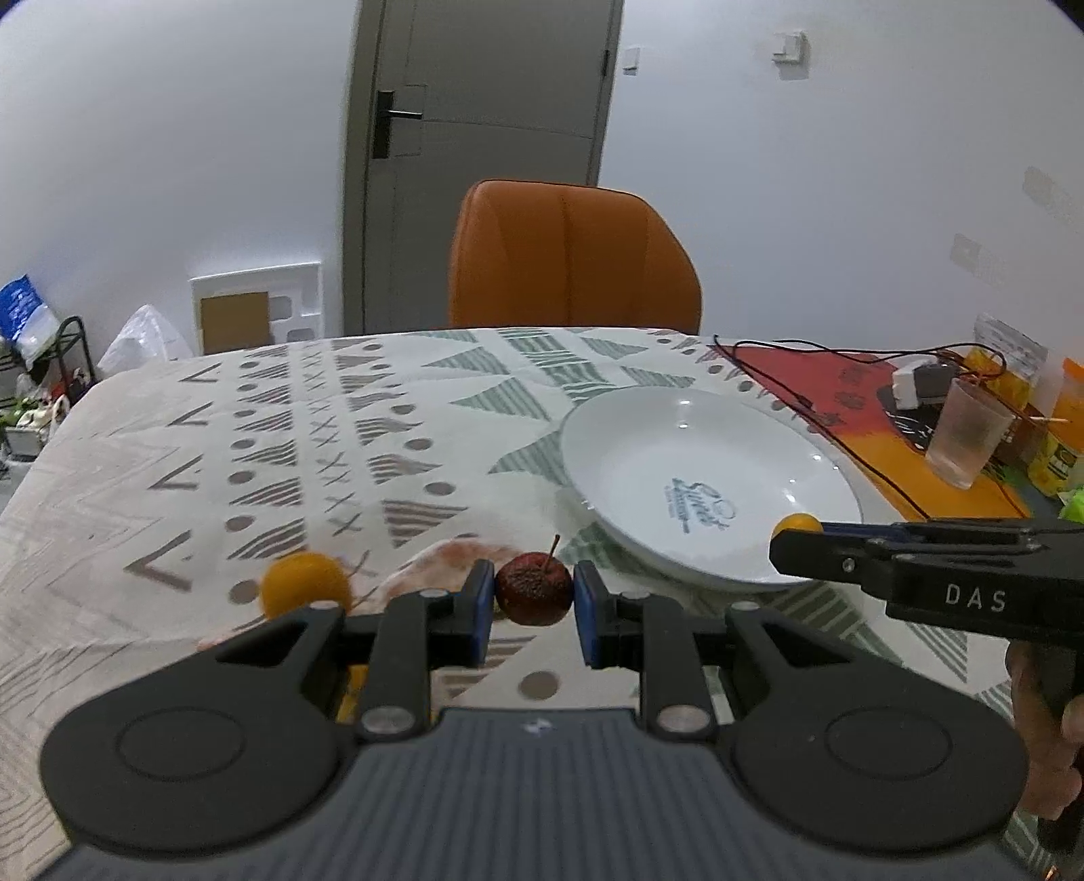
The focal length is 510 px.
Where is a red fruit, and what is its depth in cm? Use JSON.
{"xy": [532, 594], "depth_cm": 13.2}
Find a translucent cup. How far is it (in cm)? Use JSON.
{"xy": [950, 451], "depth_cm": 40.9}
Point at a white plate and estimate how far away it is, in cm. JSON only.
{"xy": [686, 475], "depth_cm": 34.5}
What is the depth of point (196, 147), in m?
1.075
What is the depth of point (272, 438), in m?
0.327
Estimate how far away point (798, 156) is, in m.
0.867
